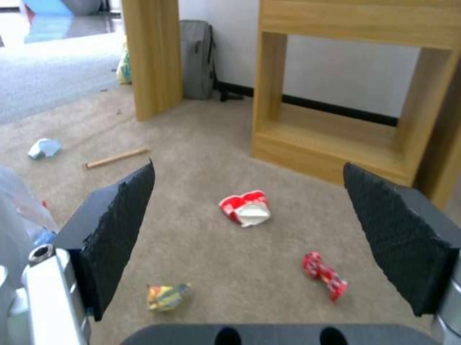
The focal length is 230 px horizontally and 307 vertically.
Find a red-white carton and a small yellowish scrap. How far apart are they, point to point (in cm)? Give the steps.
Red-white carton: pixel (245, 209), depth ~ 70.4 cm
Small yellowish scrap: pixel (166, 294), depth ~ 50.1 cm
Offset in the image plane ~ 21.6 cm
Depth offset = 70.4 - 50.1 = 20.3 cm
Distance = sqrt(offset in the image plane**2 + depth offset**2) = sqrt(21.6**2 + 20.3**2) = 29.6 cm
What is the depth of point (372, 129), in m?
1.040
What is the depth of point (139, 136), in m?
1.154
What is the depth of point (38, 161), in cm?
96.0
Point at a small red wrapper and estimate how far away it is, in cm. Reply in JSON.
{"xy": [324, 275], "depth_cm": 55.1}
